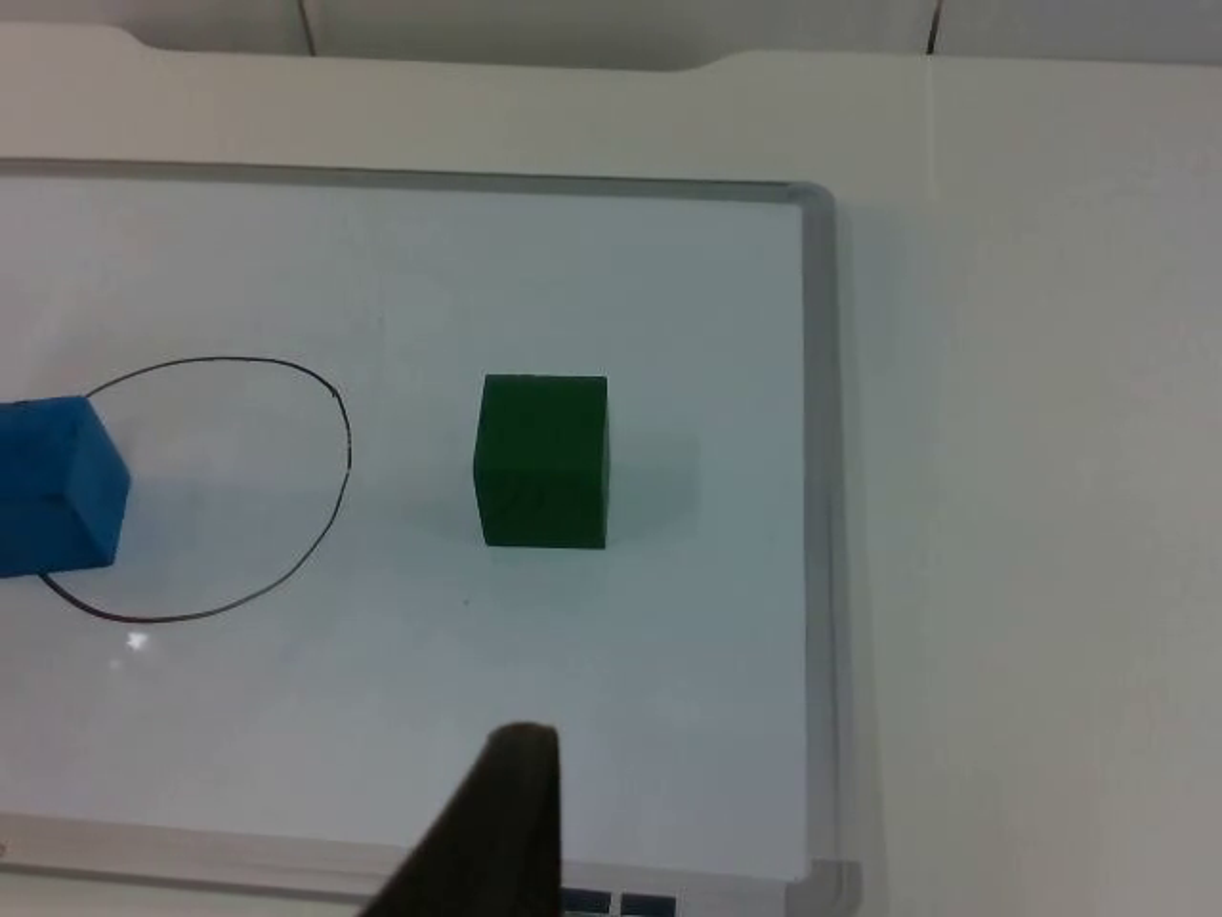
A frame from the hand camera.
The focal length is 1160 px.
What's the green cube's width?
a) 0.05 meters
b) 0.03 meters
a)

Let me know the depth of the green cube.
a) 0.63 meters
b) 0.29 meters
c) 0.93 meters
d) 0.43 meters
d)

